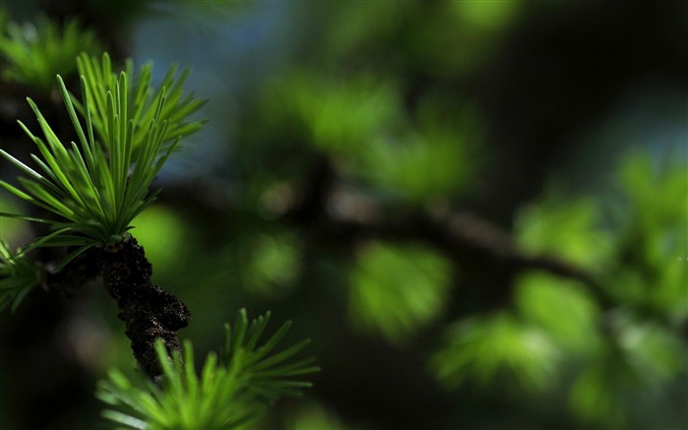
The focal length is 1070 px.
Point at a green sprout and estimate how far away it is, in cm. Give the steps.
Pixel: (140, 100)
Edge pixels: (79, 72), (202, 122)
Size in the image = sqrt((202 - 79)^2 + (122 - 72)^2) = 133 px
Actual size ≈ 2.8 cm
Depth = focal length * actual size / size in the image = 1070 * 2.8 / 133 = 22.5 cm
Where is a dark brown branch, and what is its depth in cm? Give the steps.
Pixel: (142, 302)
Edge pixels: (116, 245), (160, 373)
Size in the image = sqrt((160 - 116)^2 + (373 - 245)^2) = 135 px
Actual size ≈ 2.5 cm
Depth = focal length * actual size / size in the image = 1070 * 2.5 / 135 = 19.8 cm
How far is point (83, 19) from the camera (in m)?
0.29
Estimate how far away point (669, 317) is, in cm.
33.2
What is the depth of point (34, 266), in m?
0.22
